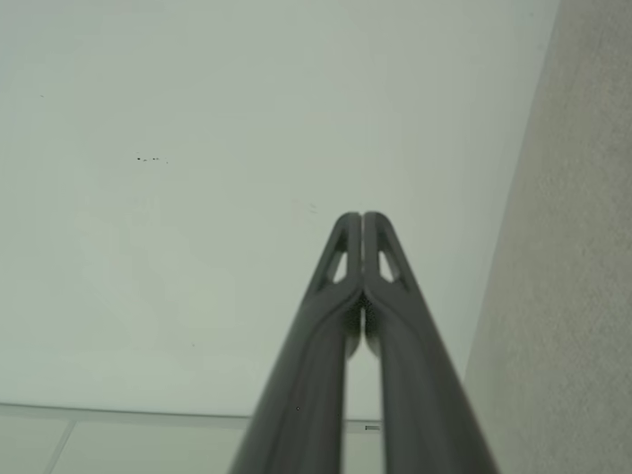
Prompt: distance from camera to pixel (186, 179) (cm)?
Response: Its depth is about 69.1 cm.

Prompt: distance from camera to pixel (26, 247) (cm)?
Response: Its depth is about 79.3 cm.

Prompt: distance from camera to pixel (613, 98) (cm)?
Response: Its depth is about 21.9 cm.

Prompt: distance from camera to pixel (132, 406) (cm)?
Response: Its depth is about 101.0 cm.

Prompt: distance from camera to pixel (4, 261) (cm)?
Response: Its depth is about 81.6 cm.

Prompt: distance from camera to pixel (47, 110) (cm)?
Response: Its depth is about 64.7 cm.

